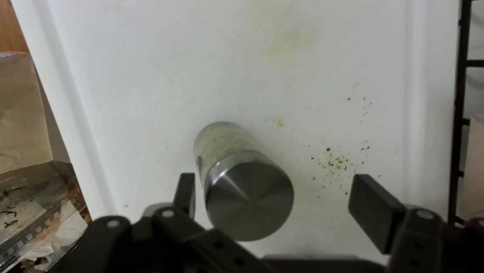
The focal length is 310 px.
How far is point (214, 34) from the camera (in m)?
0.215
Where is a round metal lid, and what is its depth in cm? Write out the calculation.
Pixel: (249, 197)
Edge pixels: (210, 220), (289, 181)
Apparent span = √((289 - 210)² + (220 - 181)²) = 88 px
Real span ≈ 4.5 cm
Depth = focal length · real span / apparent span = 310 · 4.5 / 88 = 15.9 cm
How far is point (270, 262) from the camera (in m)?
0.094
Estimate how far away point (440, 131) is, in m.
0.314
